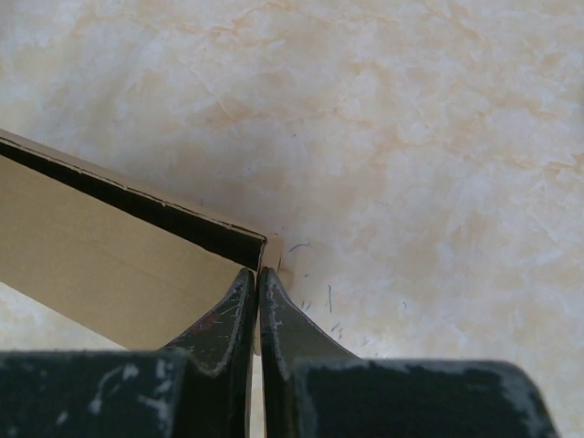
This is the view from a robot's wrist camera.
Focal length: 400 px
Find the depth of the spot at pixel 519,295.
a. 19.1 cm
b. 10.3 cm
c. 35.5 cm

c

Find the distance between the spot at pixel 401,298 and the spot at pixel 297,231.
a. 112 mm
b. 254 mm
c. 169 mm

a

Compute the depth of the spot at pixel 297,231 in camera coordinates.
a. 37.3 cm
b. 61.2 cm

a

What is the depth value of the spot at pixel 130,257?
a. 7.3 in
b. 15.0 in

a

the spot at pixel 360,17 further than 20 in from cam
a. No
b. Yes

a

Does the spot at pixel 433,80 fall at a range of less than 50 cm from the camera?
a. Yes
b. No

a

